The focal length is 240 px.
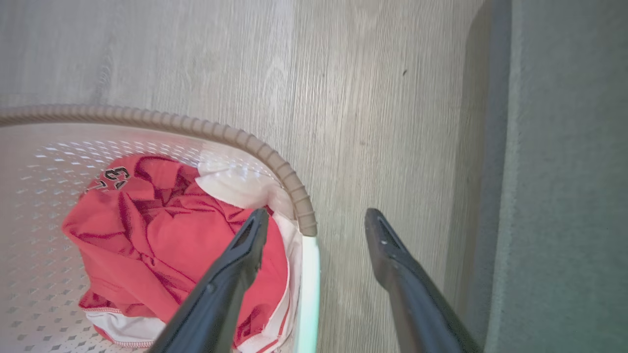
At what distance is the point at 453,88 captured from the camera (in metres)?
0.275

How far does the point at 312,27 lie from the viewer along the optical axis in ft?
0.973

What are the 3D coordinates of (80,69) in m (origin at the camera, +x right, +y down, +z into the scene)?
(-0.324, -0.146, 0.324)

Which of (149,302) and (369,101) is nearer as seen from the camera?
(149,302)

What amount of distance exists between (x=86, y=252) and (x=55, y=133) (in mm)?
107

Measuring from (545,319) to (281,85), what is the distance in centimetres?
30.1

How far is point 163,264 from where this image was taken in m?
0.217

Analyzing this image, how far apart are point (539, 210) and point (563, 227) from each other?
15 mm

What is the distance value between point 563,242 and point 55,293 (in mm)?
406

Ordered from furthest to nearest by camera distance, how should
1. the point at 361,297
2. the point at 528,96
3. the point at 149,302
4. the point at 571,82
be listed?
the point at 361,297
the point at 149,302
the point at 528,96
the point at 571,82

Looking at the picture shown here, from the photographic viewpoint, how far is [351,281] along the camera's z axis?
0.919 feet

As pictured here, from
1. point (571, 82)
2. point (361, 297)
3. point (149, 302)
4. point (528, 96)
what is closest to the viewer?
point (571, 82)

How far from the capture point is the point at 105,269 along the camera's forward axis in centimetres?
20.8

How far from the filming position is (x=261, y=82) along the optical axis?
0.300m

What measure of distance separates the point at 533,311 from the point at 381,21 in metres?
0.309

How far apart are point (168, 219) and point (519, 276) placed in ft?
0.901

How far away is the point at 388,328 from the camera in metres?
0.274

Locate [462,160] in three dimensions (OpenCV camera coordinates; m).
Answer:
(0.169, -0.016, 0.269)

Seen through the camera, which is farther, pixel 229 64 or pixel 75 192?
pixel 229 64

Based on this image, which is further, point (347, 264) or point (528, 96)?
point (347, 264)

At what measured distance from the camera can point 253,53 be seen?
11.89 inches

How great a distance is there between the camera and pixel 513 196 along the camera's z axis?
0.142m

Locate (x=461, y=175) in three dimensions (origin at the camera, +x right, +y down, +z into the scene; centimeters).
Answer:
(16.7, 0.2, 26.9)
